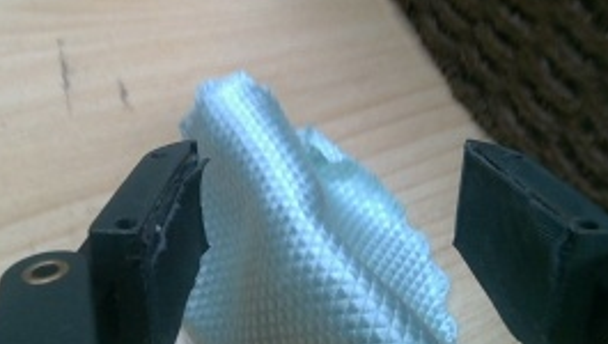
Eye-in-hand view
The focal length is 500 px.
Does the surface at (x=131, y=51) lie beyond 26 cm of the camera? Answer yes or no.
no
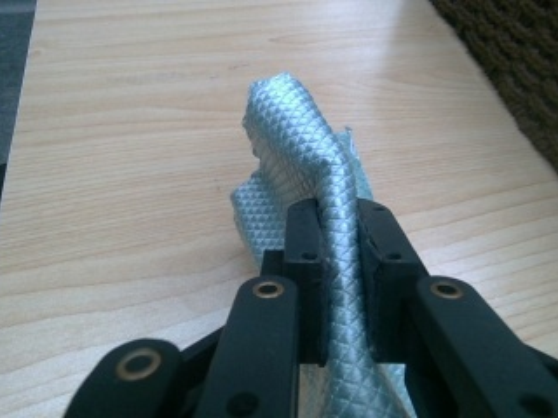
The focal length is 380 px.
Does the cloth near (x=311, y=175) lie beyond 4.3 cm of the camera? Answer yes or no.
yes
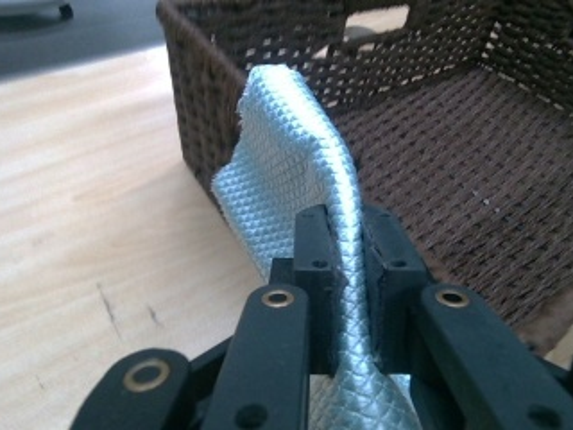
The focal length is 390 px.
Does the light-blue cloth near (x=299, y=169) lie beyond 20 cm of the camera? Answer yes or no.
no
